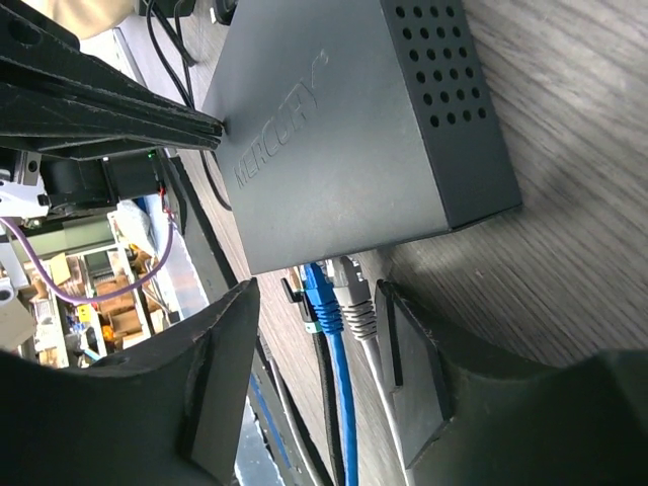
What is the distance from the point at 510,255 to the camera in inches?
4.01

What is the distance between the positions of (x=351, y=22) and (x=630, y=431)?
0.307ft

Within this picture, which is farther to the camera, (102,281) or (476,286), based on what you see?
(102,281)

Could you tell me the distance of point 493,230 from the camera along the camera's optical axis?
0.343ft

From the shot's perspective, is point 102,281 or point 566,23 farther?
point 102,281

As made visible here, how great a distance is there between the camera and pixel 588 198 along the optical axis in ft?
0.268

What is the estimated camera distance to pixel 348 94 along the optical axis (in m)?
0.102

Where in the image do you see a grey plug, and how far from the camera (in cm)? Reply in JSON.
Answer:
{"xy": [354, 303], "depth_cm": 14.7}

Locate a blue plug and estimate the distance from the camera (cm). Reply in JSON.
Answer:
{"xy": [322, 296], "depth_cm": 17.2}

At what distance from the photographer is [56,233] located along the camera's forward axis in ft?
11.188

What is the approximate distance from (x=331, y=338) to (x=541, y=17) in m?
0.137

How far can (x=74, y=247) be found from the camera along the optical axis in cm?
340.5

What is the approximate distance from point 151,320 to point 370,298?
128.74 inches

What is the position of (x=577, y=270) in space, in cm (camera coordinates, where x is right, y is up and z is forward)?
(5.6, -0.6, 8.8)

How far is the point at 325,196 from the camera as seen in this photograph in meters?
0.125

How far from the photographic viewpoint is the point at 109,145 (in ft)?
0.659

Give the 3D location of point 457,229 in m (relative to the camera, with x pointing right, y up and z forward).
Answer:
(0.028, 0.003, 0.086)

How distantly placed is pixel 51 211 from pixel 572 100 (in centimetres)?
51.9
